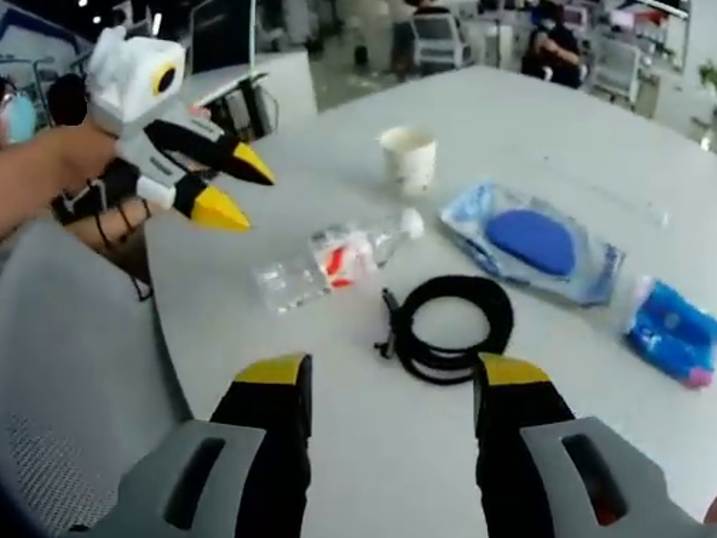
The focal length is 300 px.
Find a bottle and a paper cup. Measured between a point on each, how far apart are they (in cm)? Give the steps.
Bottle: at (348, 251), depth: about 26.9 cm
Paper cup: at (412, 180), depth: about 36.8 cm
Offset in the image plane: about 10.2 cm
Depth offset = 36.8 - 26.9 = 9.9 cm
Total distance = sqrt(offset in the image plane^2 + depth offset^2) = sqrt(10.2^2 + 9.9^2) = 14.2 cm
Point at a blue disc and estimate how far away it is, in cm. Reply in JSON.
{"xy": [526, 234], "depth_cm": 31.0}
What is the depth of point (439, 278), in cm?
29.0
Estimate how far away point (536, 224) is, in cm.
31.8
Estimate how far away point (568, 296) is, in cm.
24.5
